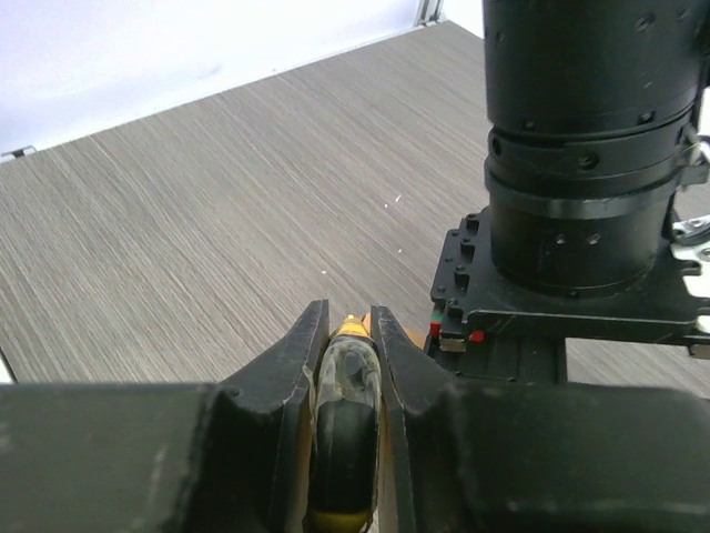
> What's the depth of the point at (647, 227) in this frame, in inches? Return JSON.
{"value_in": 5.3}
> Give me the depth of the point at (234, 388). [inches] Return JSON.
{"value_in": 3.0}
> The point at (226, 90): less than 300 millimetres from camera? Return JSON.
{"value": false}
